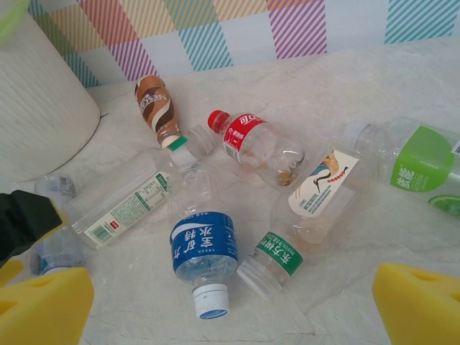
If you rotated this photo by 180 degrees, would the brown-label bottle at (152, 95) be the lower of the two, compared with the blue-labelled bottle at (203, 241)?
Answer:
Yes
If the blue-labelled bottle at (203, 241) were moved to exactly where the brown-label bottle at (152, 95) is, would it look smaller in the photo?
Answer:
Yes
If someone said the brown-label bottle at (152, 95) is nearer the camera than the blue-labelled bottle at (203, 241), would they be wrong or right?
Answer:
Wrong
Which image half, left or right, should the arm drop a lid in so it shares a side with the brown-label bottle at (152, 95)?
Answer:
Left
